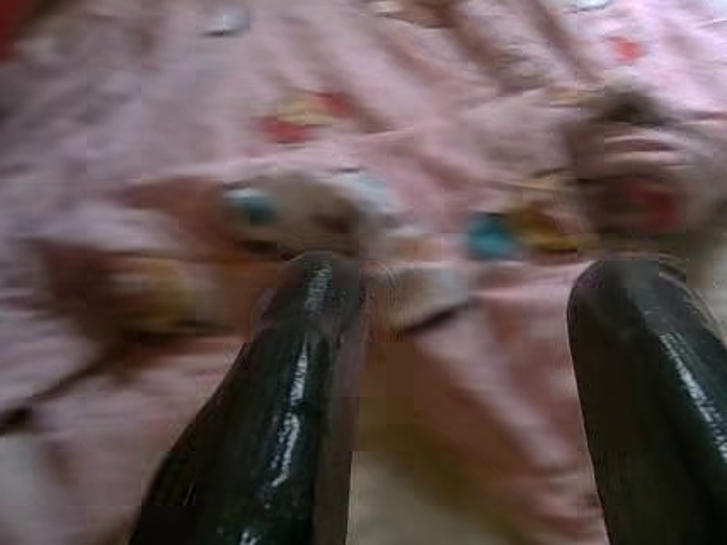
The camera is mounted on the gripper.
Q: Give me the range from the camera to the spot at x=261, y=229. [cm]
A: 44 cm
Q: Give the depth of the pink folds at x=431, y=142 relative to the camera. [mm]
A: 550 mm
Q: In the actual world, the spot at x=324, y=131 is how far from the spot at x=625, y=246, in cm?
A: 28 cm
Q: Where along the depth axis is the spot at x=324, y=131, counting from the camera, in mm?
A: 625 mm
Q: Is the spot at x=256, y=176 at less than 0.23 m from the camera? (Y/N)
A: N
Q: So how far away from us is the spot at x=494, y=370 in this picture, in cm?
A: 40 cm
